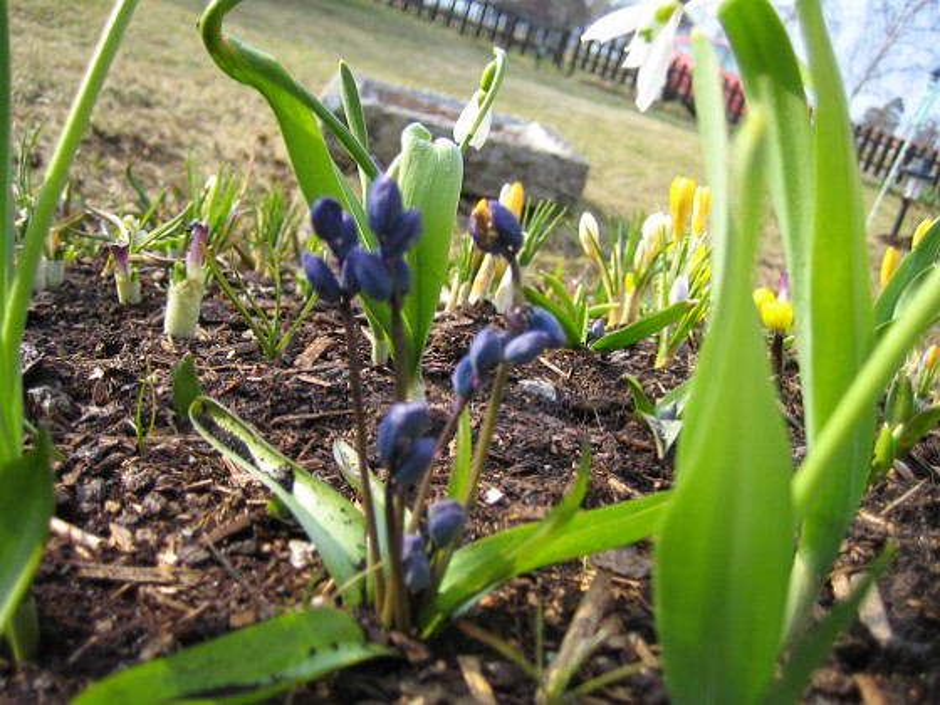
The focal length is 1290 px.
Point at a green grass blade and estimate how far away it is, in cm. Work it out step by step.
Location: (292, 492)
Endpoints: (198, 398), (361, 591)
Size in the image = √((361 - 198)² + (591 - 398)²) = 253 px
Actual size ≈ 7.2 cm
Depth = focal length · actual size / size in the image = 1290 · 7.2 / 253 = 36.7 cm
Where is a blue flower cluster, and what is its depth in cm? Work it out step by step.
Location: (355, 255)
Endpoints: (319, 296), (402, 202)
Size in the image = √((402 - 319)² + (296 - 202)²) = 125 px
Actual size ≈ 3.1 cm
Depth = focal length · actual size / size in the image = 1290 · 3.1 / 125 = 32.0 cm
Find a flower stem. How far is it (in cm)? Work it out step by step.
Location: (360, 440)
Endpoints: (343, 296), (380, 601)
Size in the image = √((380 - 343)² + (601 - 296)²) = 307 px
Actual size ≈ 7.9 cm
Depth = focal length · actual size / size in the image = 1290 · 7.9 / 307 = 33.2 cm
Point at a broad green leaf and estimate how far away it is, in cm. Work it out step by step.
Location: (437, 217)
Endpoints: (418, 368), (430, 133)
Size in the image = √((430 - 418)² + (368 - 133)²) = 235 px
Actual size ≈ 8.1 cm
Depth = focal length · actual size / size in the image = 1290 · 8.1 / 235 = 44.5 cm
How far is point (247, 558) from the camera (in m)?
0.375
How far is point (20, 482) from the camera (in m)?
0.314
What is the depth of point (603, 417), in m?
0.491
